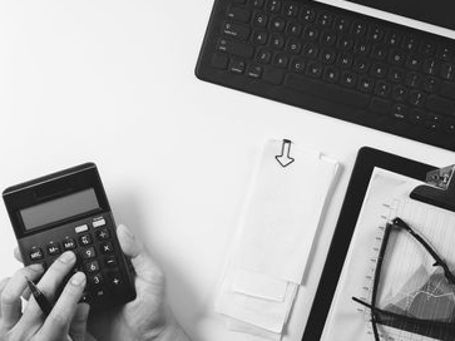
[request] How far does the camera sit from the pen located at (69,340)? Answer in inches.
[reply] About 33.4 inches.
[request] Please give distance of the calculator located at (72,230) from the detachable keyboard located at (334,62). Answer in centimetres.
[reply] About 31.5 centimetres.
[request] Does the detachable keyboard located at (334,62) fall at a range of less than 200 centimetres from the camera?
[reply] Yes.
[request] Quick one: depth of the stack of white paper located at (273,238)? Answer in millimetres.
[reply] About 888 millimetres.
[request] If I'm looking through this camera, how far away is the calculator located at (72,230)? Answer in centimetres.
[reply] About 86.6 centimetres.
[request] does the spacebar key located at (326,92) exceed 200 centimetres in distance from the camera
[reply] No.
